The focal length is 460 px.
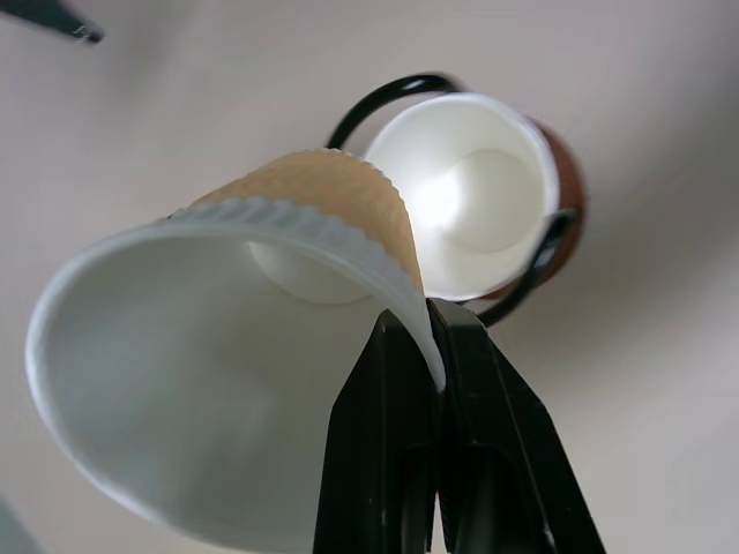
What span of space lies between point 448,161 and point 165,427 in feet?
0.675

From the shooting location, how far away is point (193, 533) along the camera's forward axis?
3.26 inches

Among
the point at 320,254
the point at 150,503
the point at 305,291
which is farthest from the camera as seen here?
the point at 305,291

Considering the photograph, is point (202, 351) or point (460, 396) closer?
point (460, 396)

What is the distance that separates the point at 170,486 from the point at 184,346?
0.030 meters

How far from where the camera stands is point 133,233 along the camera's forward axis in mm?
59

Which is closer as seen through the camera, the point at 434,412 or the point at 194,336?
the point at 434,412

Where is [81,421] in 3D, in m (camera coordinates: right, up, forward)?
(-0.049, -0.024, 0.077)

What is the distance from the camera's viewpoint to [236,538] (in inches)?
3.31

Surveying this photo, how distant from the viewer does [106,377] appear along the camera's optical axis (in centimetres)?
8.1

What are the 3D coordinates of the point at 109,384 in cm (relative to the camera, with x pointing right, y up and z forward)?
(-4.7, -1.9, 8.2)

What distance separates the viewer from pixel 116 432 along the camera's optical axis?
0.082 metres

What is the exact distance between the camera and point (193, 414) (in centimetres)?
9.8

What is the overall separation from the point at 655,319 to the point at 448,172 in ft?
0.461

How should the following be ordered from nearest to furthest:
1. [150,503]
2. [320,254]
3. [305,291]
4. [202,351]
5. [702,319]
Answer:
[320,254]
[150,503]
[202,351]
[305,291]
[702,319]

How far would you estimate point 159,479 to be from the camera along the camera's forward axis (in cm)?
8.5

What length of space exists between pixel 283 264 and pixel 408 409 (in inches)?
3.57

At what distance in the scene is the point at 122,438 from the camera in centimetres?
8.3

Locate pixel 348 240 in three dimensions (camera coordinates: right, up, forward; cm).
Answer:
(-0.3, 0.5, 6.4)

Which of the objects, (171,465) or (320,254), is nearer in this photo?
(320,254)

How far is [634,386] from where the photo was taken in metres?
0.256

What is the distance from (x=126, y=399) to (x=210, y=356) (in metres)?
0.027
